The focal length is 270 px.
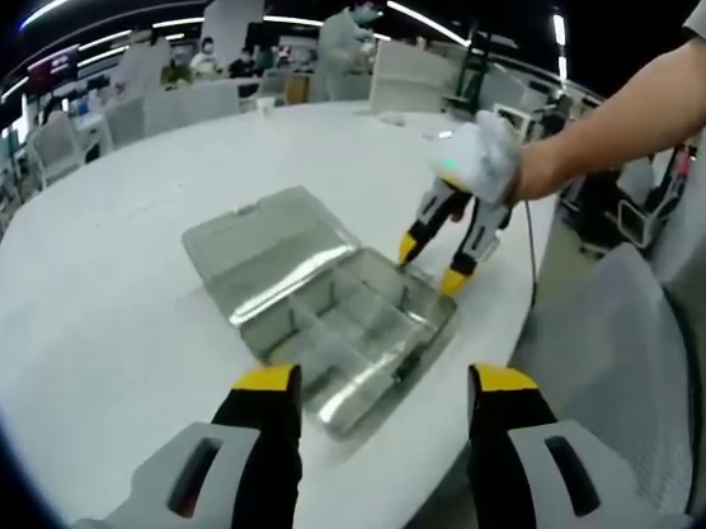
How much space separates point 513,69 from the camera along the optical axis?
11.013ft

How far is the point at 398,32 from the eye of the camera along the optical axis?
11.134 ft

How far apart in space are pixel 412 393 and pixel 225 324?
19.5 cm

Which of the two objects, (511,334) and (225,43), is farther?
(225,43)

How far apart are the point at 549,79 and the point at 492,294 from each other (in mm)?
5461

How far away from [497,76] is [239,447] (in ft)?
20.069

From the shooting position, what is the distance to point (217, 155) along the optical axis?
22.98 inches

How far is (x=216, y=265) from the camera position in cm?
23.9

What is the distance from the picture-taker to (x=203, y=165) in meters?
0.534

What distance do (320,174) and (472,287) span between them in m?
0.373

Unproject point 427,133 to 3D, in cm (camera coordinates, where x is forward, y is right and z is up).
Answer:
(94.3, 28.5, 51.4)

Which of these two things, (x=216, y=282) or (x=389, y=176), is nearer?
(x=216, y=282)

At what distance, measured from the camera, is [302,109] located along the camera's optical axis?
3.519ft

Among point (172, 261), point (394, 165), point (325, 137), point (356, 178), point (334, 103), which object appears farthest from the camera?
point (334, 103)

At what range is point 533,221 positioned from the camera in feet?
1.634

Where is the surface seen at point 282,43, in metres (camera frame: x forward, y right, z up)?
(2.921, -1.160, 3.251)

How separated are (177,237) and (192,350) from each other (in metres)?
0.197

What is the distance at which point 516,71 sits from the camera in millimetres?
3365

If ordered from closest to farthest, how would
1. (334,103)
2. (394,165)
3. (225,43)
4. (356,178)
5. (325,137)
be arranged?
(356,178), (394,165), (325,137), (334,103), (225,43)

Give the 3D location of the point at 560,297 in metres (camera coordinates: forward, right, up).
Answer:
(0.265, 0.260, -0.046)

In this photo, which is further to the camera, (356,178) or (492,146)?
(356,178)

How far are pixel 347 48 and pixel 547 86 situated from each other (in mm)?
4560

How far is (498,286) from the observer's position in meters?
0.335
